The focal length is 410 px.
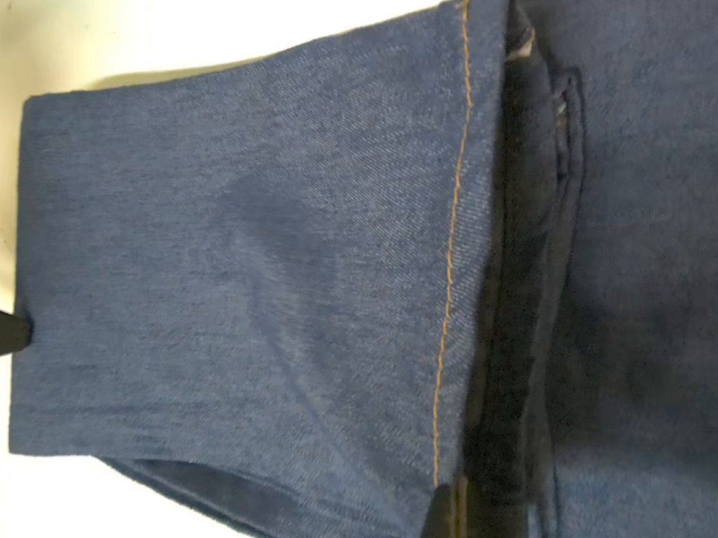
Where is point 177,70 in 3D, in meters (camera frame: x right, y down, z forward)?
(-0.092, -0.100, 0.251)

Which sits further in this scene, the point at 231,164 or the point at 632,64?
the point at 231,164

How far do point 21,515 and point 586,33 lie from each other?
415 mm

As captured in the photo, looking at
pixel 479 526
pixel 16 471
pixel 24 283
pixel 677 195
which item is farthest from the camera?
pixel 16 471

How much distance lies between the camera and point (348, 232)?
149 mm

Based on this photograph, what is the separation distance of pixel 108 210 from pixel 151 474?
12.5cm

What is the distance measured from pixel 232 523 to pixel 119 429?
0.254 ft

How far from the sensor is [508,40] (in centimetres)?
11.8

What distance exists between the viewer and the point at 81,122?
251 mm

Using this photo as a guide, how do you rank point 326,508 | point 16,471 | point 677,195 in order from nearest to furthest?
1. point 677,195
2. point 326,508
3. point 16,471

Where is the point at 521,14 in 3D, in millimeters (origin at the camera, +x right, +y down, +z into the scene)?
(49, -71, 115)

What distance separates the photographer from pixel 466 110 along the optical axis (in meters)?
0.121

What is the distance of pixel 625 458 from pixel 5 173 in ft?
1.336

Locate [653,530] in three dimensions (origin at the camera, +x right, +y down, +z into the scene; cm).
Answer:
(8.7, 7.3, 10.5)

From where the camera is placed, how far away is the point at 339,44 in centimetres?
16.1

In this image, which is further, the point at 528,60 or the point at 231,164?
the point at 231,164

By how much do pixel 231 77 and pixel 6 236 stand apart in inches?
9.27

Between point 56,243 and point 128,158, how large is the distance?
0.062 meters

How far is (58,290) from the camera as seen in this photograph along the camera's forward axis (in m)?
0.258

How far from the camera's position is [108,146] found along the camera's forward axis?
24.3cm

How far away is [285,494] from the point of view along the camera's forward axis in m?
0.190

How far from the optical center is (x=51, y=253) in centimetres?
26.0

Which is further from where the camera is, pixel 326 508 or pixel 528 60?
pixel 326 508
